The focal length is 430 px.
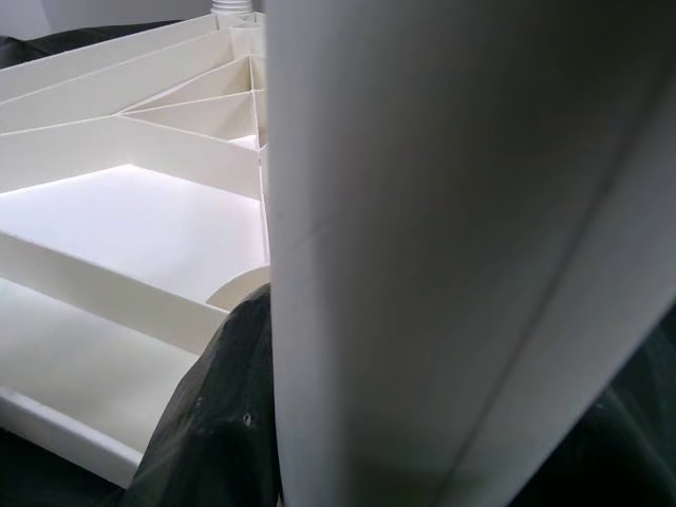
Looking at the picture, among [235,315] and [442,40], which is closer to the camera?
[442,40]

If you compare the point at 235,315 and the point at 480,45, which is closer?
the point at 480,45

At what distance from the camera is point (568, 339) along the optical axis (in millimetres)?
58

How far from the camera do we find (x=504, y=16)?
0.04 m

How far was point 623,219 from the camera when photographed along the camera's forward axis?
0.05 meters

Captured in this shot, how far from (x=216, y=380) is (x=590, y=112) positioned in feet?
0.19

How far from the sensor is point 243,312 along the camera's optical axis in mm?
69

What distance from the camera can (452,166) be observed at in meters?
0.05

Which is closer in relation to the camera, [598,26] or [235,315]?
[598,26]

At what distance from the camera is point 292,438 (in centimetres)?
6.1

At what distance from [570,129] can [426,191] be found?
0.057 feet

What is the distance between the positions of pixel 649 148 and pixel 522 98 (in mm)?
15

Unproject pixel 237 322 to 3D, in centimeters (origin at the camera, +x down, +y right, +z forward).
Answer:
(1.2, -1.6, 6.7)

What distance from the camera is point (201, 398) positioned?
58mm

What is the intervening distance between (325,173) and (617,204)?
0.04 m

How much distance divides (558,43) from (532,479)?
0.06 metres

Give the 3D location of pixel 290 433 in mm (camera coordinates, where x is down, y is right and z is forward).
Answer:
(26, -7, 61)

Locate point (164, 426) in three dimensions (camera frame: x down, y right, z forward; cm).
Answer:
(2.6, -2.5, 6.2)

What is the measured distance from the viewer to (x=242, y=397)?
0.06 meters

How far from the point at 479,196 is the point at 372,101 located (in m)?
0.02

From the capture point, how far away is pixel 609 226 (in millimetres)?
52
